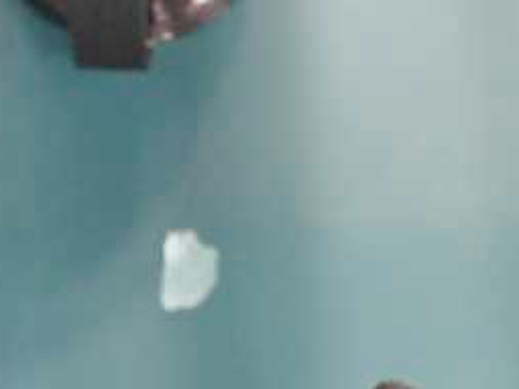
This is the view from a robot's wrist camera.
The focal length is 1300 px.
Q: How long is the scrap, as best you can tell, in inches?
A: 0.8
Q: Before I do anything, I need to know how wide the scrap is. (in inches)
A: 0.5
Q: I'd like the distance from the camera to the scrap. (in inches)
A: 11.4
